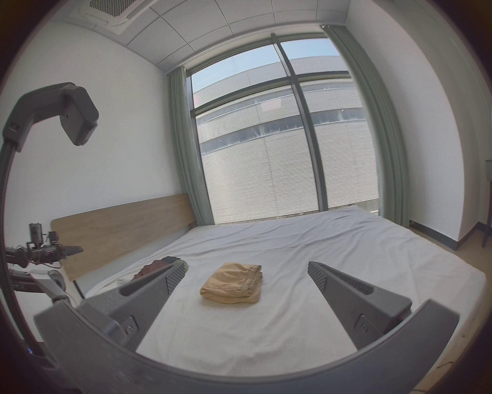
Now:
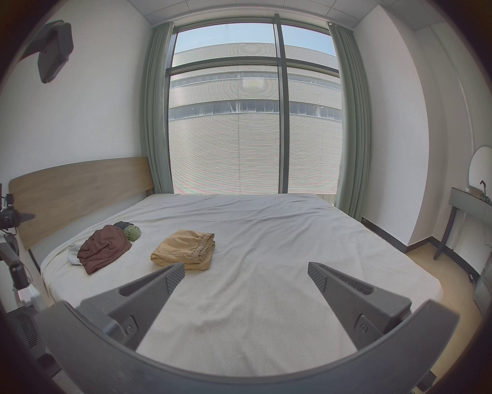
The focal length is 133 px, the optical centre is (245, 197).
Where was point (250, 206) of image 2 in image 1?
[292, 229]
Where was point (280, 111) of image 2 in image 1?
[304, 125]
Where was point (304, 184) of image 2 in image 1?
[344, 193]
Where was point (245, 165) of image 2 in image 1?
[280, 186]
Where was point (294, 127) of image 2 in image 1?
[321, 137]
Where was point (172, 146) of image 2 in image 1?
[208, 179]
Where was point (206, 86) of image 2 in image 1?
[227, 117]
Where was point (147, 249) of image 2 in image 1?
[196, 283]
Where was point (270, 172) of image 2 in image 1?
[306, 187]
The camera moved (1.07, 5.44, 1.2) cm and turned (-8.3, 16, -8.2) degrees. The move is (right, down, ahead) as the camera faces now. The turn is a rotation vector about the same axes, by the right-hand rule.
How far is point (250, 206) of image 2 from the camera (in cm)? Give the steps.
In image 1: (292, 229)
Lens distortion: small
Corrected for the turn = (292, 229) rotated by (8.3, -16, 8.2) degrees = (249, 211)
Disparity in y = 211 - 206 = 5 px, too small to triangulate
Depth by eye ~ 108.9 cm
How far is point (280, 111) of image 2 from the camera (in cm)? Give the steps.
In image 1: (304, 125)
Lens distortion: too large to triangulate
Depth by eye ~ 133.3 cm
